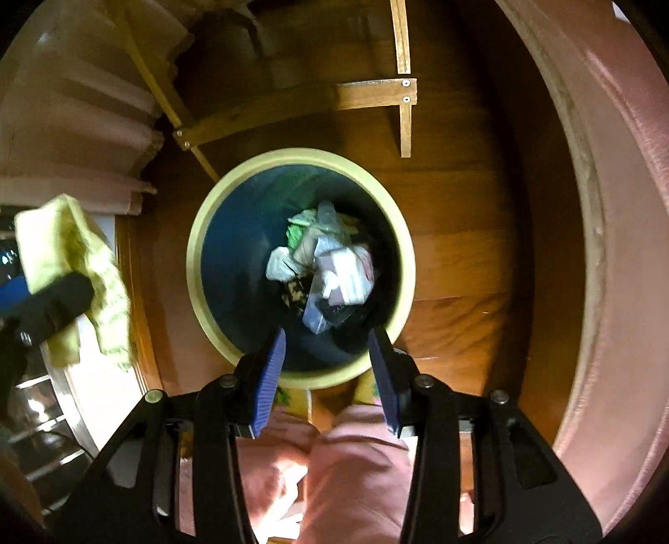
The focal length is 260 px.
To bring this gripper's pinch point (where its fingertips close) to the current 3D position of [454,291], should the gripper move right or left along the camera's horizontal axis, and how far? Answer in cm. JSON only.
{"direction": "right", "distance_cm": 23.4}

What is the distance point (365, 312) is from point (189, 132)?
414mm

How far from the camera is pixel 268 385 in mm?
84

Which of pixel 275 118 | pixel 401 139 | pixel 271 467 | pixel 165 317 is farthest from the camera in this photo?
pixel 165 317

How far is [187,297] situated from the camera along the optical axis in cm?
55.3

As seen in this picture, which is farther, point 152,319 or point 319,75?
point 152,319

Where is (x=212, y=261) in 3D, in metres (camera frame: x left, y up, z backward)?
(0.139, 0.001, -0.286)

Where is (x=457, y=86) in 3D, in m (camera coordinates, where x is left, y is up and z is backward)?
(-0.279, 0.380, -0.409)

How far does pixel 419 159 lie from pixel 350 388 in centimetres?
47.2

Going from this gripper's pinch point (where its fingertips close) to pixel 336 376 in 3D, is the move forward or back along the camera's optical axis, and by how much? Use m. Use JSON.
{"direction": "forward", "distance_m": 0.116}

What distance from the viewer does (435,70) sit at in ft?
1.37

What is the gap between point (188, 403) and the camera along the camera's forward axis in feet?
0.22

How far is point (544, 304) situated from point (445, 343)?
0.21 metres

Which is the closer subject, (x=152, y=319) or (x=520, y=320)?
(x=520, y=320)

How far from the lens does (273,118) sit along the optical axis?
34.6 cm

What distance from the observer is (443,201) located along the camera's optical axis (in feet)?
1.42

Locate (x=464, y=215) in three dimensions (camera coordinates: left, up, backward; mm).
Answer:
(-252, 88, -427)

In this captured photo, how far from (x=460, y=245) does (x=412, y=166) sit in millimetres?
174

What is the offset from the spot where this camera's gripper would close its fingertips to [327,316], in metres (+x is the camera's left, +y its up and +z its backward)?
(0.003, -0.043, -0.241)

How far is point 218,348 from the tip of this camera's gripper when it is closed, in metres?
0.20

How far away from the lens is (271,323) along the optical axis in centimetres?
38.5

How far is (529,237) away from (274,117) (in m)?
0.51

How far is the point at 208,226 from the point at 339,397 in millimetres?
419

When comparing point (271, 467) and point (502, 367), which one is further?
point (502, 367)

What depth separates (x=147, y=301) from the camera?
579 millimetres

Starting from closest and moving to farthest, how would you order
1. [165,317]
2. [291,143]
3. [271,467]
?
[271,467] → [291,143] → [165,317]

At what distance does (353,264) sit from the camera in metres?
0.33
